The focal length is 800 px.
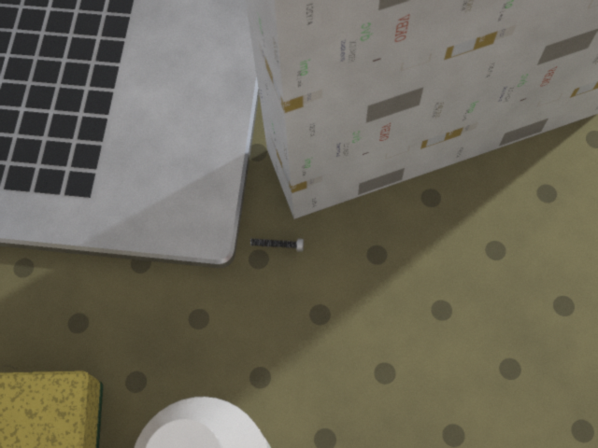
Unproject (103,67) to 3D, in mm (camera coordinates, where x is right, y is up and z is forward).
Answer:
(-126, 101, 516)

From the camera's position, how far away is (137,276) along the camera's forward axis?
0.480 meters

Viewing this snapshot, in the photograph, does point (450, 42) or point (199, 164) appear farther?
point (199, 164)

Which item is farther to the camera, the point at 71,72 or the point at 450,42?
the point at 71,72

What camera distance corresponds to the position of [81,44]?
523 millimetres

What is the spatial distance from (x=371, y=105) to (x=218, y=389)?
18.5 cm

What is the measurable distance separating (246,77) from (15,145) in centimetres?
15.1

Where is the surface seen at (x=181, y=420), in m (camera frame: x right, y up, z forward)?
(-0.045, -0.076, 0.308)

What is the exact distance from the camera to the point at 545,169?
19.58 inches

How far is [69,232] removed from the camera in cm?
47.8

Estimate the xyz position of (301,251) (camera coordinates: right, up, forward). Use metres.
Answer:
(0.001, -0.017, 0.479)

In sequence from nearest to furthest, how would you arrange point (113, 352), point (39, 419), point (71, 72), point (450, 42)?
point (450, 42)
point (39, 419)
point (113, 352)
point (71, 72)

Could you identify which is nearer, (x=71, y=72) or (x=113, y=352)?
(x=113, y=352)

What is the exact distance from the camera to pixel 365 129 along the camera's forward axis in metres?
0.409

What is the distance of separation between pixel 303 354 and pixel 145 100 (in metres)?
0.190

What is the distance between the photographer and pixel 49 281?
480 mm

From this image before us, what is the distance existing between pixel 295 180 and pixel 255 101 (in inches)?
3.66

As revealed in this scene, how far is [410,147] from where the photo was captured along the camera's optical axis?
17.79 inches

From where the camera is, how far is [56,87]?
20.21 inches

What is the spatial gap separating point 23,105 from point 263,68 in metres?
0.201

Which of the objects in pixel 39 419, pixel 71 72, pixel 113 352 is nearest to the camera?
pixel 39 419

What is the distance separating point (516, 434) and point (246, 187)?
21.5 centimetres

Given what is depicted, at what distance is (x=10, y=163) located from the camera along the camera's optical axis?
49.5 centimetres
